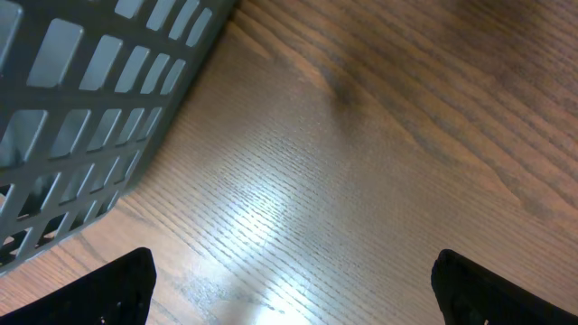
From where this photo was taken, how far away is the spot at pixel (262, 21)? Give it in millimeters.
Approx. 229 mm
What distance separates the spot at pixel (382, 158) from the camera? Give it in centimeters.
Approx. 22.8 cm
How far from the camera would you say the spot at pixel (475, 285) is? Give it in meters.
Approx. 0.075 m
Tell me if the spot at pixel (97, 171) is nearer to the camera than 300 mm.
Yes
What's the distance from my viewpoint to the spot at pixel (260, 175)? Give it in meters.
Approx. 0.246 m
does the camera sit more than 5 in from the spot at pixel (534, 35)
Yes
